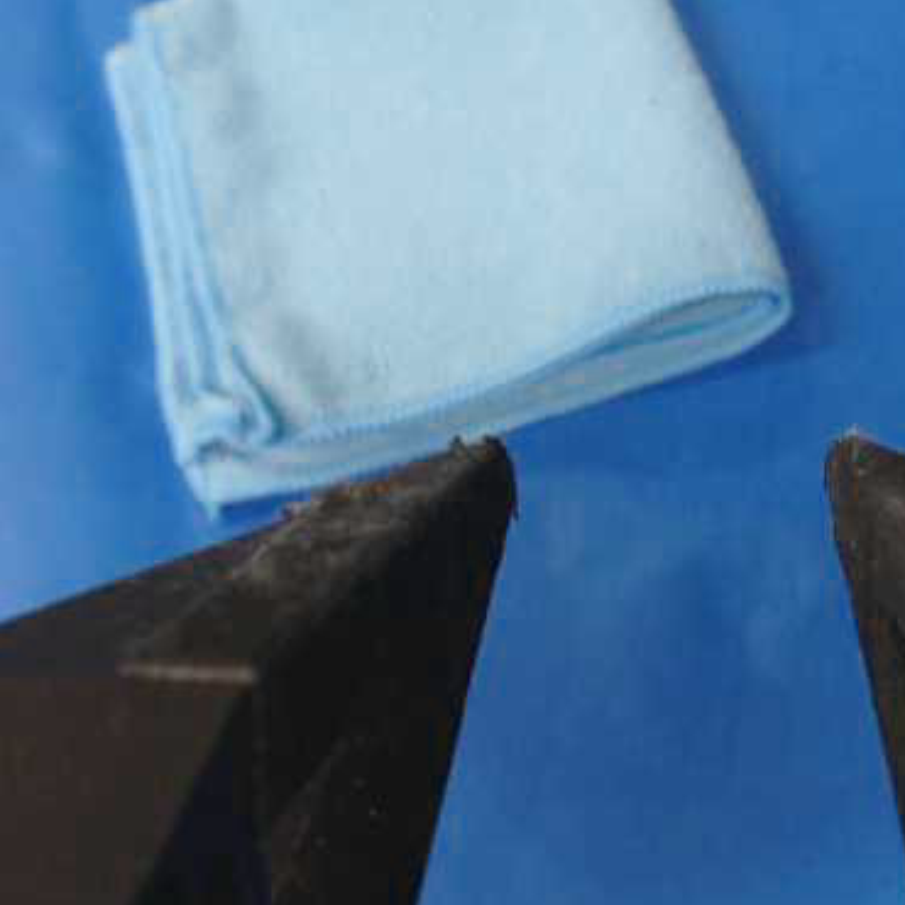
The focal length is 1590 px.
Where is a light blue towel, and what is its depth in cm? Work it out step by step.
Pixel: (448, 206)
Edges: (145, 265), (711, 99)
Size in the image = sqrt((711 - 145)^2 + (265 - 99)^2) = 590 px
True size ≈ 14.6 cm
Depth = focal length * true size / size in the image = 1590 * 14.6 / 590 = 39.3 cm
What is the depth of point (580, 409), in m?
0.376
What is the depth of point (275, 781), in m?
0.090
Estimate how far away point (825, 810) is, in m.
0.323
